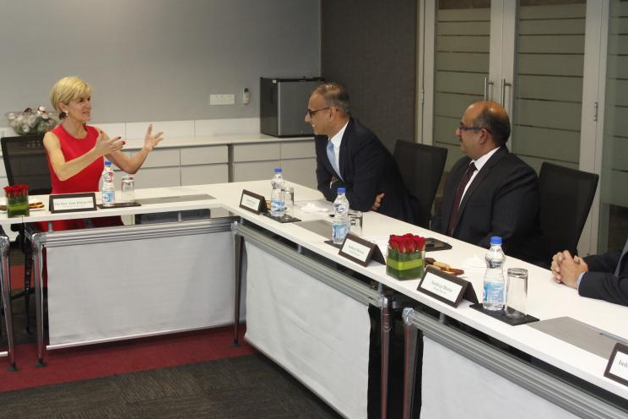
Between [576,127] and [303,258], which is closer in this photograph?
[303,258]

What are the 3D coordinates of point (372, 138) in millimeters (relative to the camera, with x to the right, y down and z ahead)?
(287, -351, 4154)

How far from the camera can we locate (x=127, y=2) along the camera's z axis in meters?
7.11

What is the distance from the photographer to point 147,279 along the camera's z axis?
4258 mm

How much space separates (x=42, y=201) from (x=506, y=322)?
8.75ft

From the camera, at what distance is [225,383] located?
3865 millimetres

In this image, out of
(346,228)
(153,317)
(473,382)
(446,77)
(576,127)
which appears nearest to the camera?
(473,382)

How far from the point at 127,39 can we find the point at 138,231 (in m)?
3.45

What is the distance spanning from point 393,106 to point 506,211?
3.59 metres

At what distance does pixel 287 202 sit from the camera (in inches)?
164

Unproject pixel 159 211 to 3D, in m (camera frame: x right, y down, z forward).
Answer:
(-0.79, 0.01, 4.31)

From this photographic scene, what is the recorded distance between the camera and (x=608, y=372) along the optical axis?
2.14m

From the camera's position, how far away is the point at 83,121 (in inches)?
173

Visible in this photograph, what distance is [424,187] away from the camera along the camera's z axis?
455 centimetres

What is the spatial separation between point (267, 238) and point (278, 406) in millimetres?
786

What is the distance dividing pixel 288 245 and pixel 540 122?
2.52m

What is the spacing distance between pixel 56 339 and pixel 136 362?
409 mm

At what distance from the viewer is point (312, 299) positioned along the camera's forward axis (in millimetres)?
3517

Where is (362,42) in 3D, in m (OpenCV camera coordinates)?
(0.42, -1.46, 7.36)

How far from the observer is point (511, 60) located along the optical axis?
584 cm

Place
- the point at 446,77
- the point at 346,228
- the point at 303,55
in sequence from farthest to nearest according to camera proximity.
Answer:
1. the point at 303,55
2. the point at 446,77
3. the point at 346,228

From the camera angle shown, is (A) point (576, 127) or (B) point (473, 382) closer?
(B) point (473, 382)
